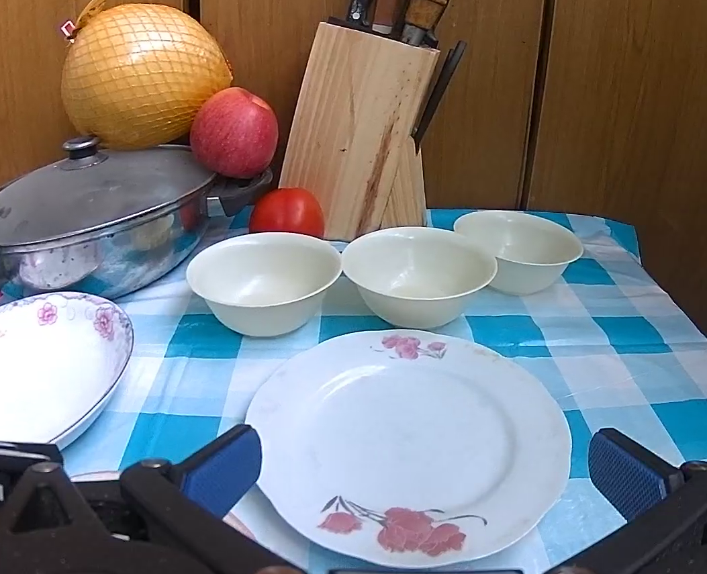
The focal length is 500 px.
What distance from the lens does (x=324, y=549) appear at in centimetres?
20.7

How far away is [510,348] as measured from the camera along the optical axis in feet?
1.136

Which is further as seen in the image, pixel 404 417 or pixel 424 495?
pixel 404 417

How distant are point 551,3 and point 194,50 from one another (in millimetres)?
367

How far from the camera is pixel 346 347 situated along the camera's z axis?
0.323 metres

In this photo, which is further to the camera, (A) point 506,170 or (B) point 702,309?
(B) point 702,309

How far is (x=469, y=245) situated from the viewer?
0.394 meters

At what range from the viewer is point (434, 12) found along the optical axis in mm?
379

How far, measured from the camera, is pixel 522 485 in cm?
22.4

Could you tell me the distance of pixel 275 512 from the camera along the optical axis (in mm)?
226

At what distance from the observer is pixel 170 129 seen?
0.434 metres

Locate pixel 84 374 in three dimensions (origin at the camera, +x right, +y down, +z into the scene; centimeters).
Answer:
(-18.6, 5.6, 30.3)

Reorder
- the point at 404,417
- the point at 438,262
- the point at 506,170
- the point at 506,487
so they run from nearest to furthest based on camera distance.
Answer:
the point at 506,487
the point at 404,417
the point at 438,262
the point at 506,170

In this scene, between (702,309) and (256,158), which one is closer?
(256,158)

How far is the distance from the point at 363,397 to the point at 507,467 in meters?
0.094

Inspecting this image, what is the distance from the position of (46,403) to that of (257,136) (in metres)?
0.269

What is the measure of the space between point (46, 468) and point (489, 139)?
540mm

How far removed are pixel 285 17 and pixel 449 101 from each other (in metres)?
0.200

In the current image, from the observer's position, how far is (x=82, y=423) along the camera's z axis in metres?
0.234

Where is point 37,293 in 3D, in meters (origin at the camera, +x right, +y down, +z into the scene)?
(-0.257, 0.001, 0.346)

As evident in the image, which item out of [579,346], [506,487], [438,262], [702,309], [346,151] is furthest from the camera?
[702,309]

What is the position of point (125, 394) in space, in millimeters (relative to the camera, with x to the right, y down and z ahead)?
(-152, 67, 300)

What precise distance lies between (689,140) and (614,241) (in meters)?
0.174
